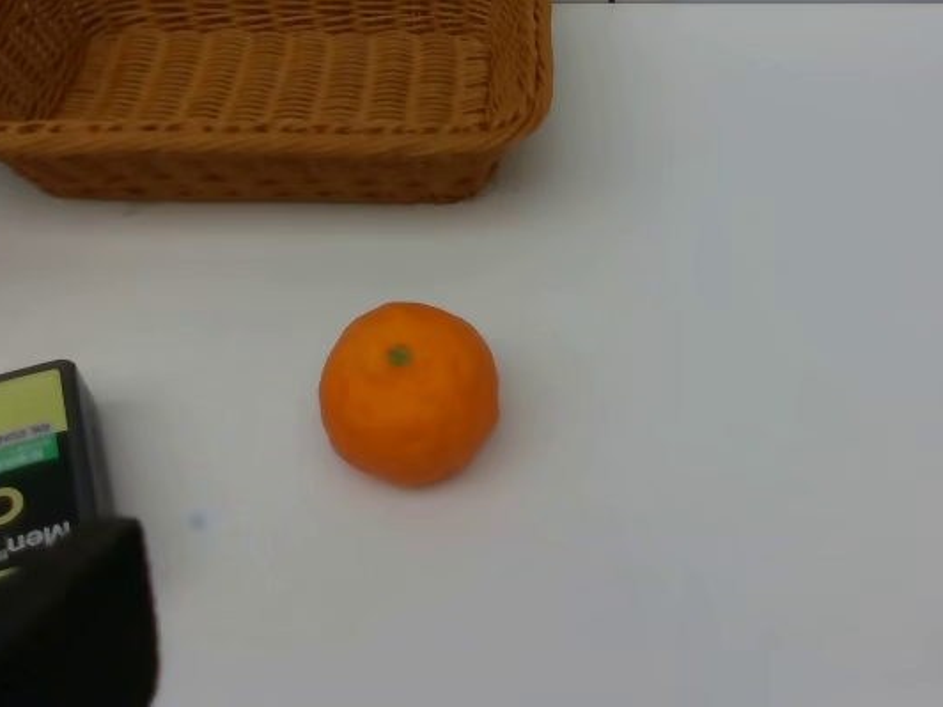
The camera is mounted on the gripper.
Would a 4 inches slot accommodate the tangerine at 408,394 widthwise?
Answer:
Yes
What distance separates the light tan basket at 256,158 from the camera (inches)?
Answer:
20.1 inches
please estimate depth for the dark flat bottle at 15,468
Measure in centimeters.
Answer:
40.4 centimeters
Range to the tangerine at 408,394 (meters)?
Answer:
0.402 meters
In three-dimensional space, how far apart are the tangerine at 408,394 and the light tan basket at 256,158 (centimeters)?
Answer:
16.9 centimeters
